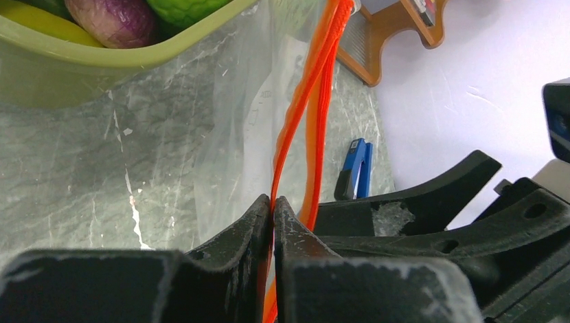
Question: How much distance separates the camera from the surface at (x=105, y=162)? Roughly is fine.
Answer: About 277 millimetres

Question: Verify: the surface at (x=135, y=30) has smaller depth from the camera than the surface at (x=443, y=199). Return a boolean.
Answer: False

Question: How far from the surface at (x=105, y=162) is the surface at (x=443, y=199)? Roughly is fine.
Answer: About 283 millimetres

